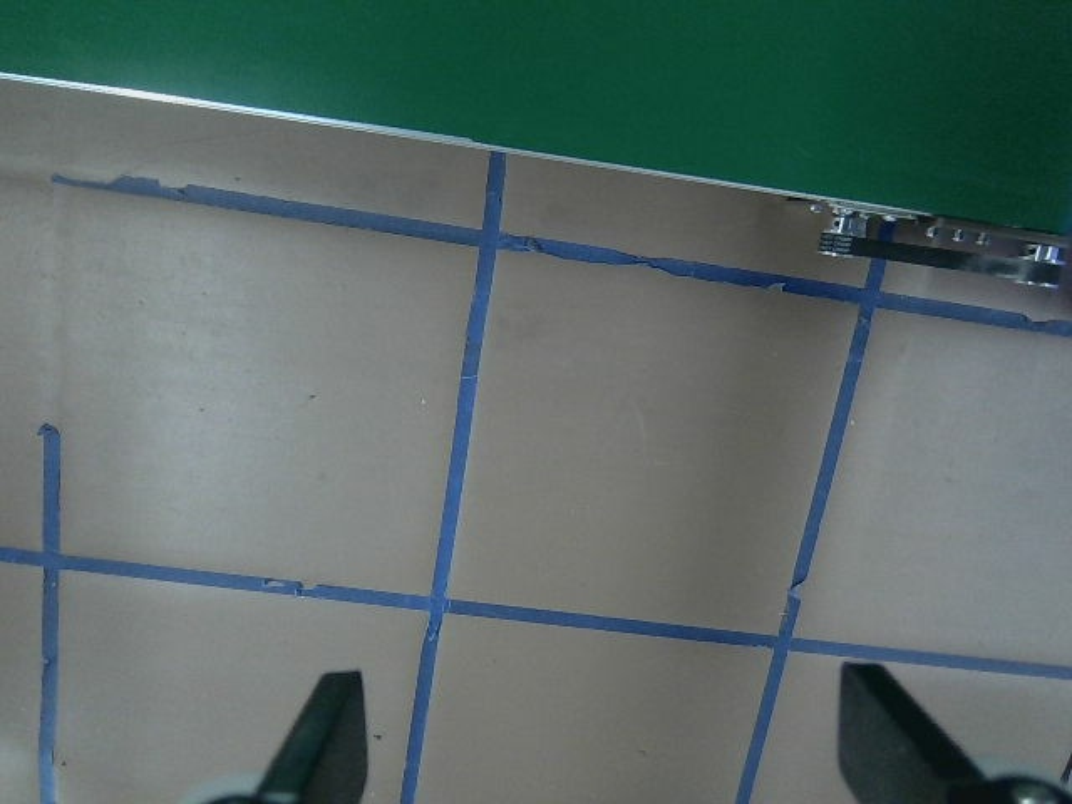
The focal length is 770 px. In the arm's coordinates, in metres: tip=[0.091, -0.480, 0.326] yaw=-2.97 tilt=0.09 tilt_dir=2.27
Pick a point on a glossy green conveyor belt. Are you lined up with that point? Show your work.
Glossy green conveyor belt: at (928, 108)
Going straight down, the gripper lands at: (535, 405)
Gap right in the image ≈ 0.196 m
Gap up in the image ≈ 0.160 m
Image right, in the arm's axes = (cos(yaw), sin(yaw)) = (cos(-2.97), sin(-2.97)) = (-0.985, -0.171)
Image up, in the arm's axes = (-sin(yaw), cos(yaw)) = (0.171, -0.985)
Move = gap right × image right + gap up × image up = 0.196 × (-0.985, -0.171) + 0.160 × (0.171, -0.985) = (-0.166, -0.191) m
New position = tip + move = (0.091, -0.480) + (-0.166, -0.191) = (-0.075, -0.671) m
Distance to move = √((-0.166)² + (-0.191)²) = 0.253 m
Lined up (within 0.02 m)? 0.253 ≥ 0.02, so no
